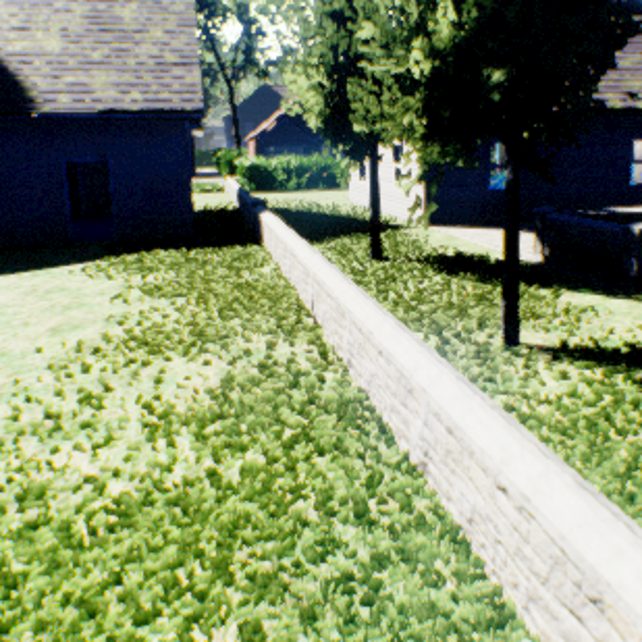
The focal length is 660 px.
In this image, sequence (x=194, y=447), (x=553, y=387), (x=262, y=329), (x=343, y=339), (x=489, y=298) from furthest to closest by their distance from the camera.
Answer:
(x=489, y=298)
(x=262, y=329)
(x=343, y=339)
(x=553, y=387)
(x=194, y=447)

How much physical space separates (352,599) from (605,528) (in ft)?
4.99

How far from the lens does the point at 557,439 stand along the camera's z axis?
5.48 meters

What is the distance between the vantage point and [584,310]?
9508 mm

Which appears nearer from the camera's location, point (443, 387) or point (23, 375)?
point (443, 387)

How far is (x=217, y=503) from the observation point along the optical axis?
15.7 feet

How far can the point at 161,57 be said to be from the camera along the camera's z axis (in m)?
19.1

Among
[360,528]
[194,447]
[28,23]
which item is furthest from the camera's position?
[28,23]

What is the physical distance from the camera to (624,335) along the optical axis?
835 centimetres

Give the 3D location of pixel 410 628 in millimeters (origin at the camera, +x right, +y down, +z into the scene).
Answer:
(463, 1532, 3449)

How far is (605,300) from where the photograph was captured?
10.2 meters

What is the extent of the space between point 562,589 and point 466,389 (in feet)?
5.20

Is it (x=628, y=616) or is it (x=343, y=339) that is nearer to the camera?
(x=628, y=616)

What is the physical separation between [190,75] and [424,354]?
16.0 m

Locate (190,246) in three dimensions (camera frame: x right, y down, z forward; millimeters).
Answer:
(-3169, -1894, 16553)

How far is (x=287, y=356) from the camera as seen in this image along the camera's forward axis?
8066mm

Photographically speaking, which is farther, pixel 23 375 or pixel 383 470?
pixel 23 375

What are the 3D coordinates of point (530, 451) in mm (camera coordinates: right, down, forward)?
(1123, 685, 3518)

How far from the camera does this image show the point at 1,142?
17455 mm

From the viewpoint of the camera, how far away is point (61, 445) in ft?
19.4

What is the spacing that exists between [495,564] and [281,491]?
5.72 feet

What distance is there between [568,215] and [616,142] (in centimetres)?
956

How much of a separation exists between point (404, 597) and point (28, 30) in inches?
808
